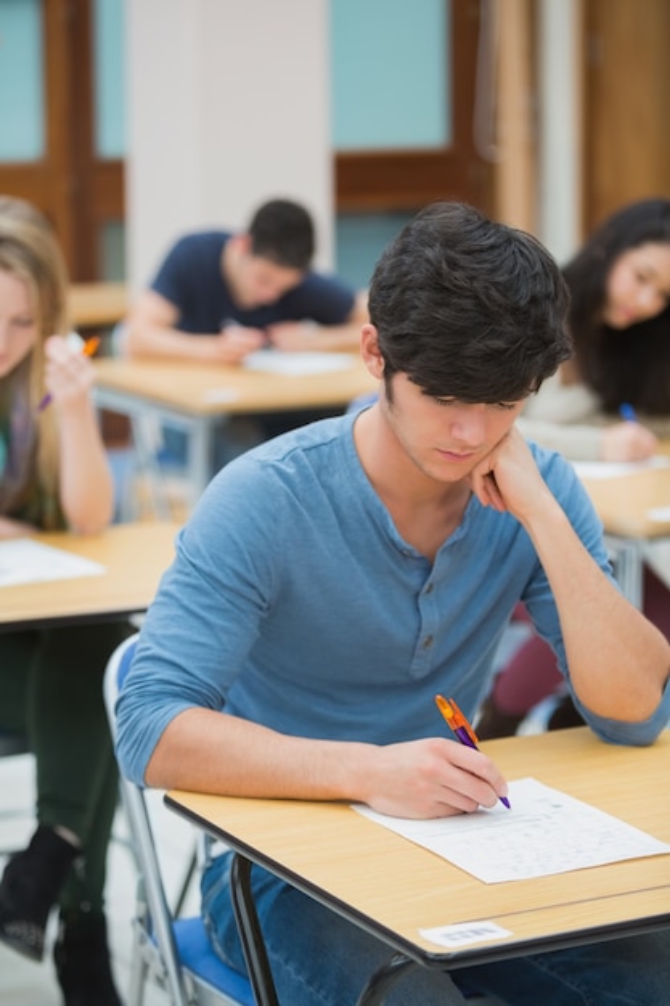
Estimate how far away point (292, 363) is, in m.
8.170
